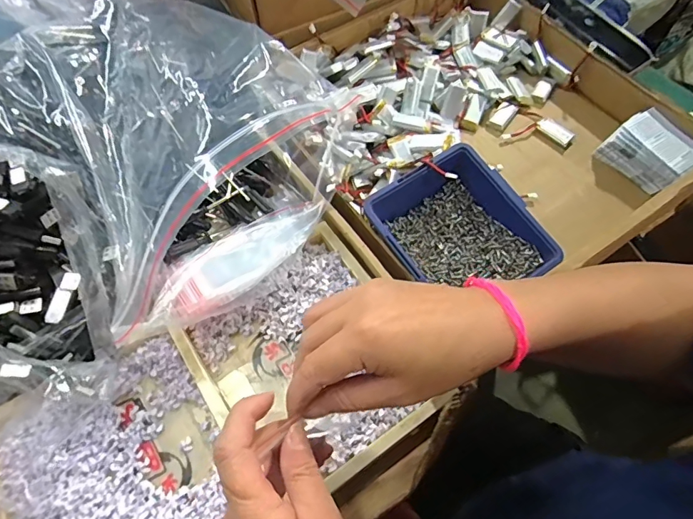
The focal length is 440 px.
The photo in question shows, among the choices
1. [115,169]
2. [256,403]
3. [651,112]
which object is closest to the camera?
[256,403]

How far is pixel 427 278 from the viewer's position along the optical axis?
0.39 m

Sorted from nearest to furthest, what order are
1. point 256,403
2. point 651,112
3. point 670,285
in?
1. point 256,403
2. point 670,285
3. point 651,112

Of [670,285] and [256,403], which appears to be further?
[670,285]

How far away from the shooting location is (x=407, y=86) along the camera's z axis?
483mm

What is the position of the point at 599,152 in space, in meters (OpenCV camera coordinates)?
(0.272, -0.115, 0.472)

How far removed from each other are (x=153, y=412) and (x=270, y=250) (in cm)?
16.1

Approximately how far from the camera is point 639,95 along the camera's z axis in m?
0.47

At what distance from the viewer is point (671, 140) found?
44.1 cm

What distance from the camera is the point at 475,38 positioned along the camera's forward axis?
52.0cm

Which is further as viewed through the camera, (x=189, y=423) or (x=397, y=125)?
(x=397, y=125)

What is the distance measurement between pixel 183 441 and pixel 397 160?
12.44 inches

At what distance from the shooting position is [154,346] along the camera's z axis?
0.38 m

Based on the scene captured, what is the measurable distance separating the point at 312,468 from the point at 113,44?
395 millimetres

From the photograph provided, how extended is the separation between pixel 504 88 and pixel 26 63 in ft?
1.59

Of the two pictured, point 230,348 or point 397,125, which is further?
point 397,125

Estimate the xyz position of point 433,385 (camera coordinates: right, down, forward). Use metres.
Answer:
(0.046, 0.066, 0.230)

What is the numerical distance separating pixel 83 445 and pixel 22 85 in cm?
31.2

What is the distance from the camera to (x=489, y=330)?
23.2 cm

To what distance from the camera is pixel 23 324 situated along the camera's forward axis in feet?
1.13

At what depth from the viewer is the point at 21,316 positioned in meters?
0.35

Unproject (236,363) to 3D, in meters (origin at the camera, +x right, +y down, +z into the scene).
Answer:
(-0.093, 0.089, 0.380)

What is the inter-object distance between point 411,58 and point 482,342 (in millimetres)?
400
